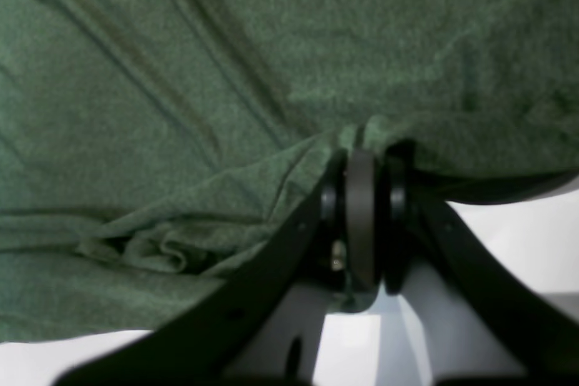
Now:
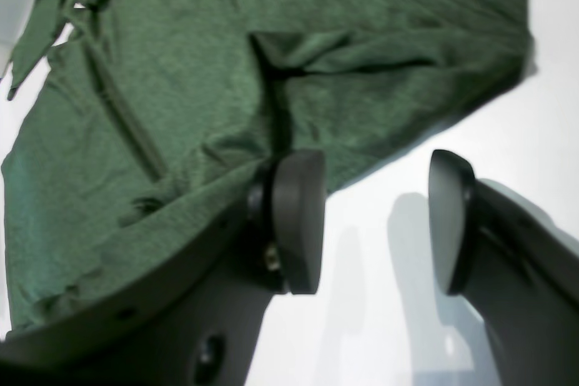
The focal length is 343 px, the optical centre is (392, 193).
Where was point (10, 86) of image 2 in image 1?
out of view
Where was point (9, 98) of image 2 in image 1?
out of view
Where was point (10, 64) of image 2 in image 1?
out of view
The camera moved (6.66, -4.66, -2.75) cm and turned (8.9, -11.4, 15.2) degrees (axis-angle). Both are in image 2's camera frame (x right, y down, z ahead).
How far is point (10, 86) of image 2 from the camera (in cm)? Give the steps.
Match in image 1: out of view, so can't triangulate
Depth ≈ 52.0 cm
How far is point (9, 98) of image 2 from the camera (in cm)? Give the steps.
Match in image 1: out of view, so can't triangulate
Depth ≈ 51.7 cm
